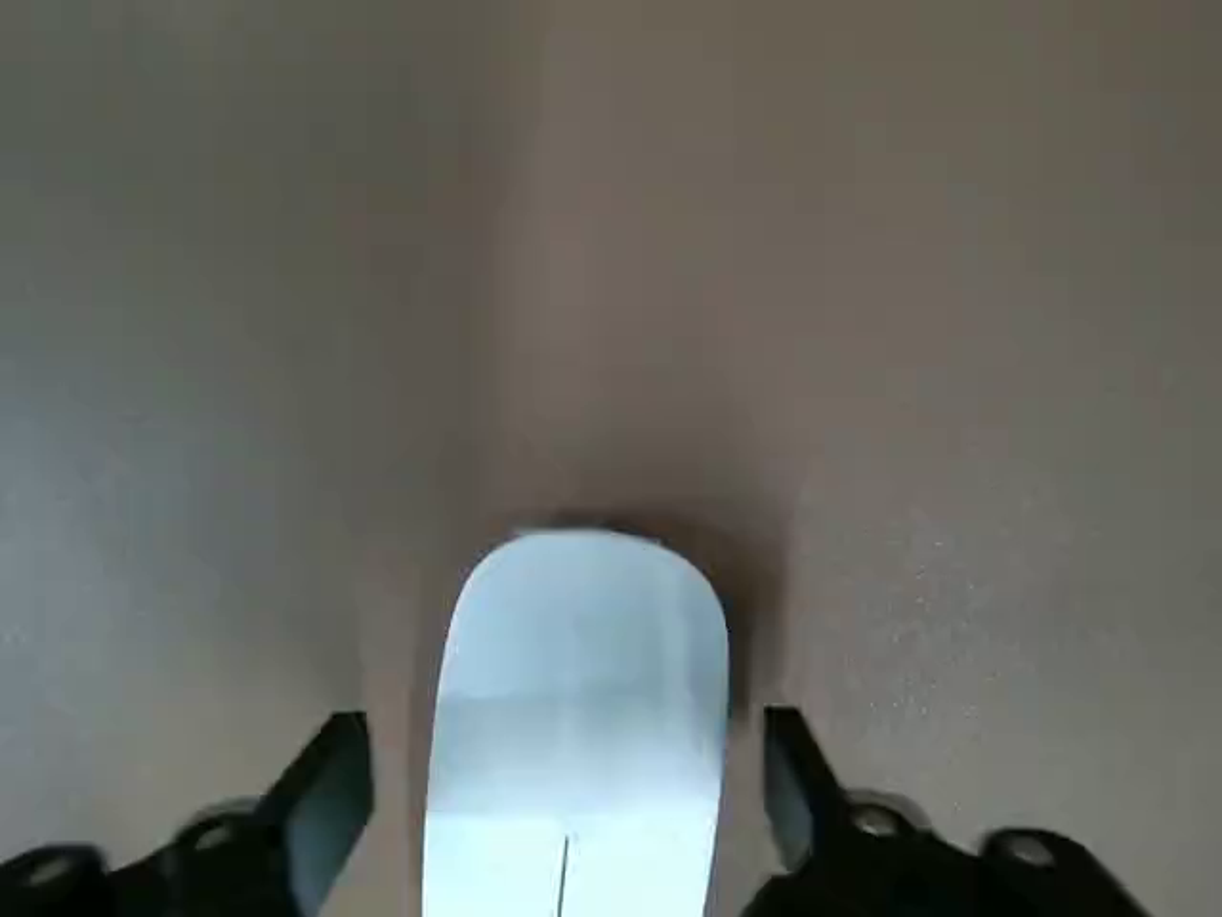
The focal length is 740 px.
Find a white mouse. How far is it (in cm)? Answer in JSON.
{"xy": [579, 759], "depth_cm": 14.4}
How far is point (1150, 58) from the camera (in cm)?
14.8
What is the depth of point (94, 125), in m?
0.156
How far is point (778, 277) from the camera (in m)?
0.154
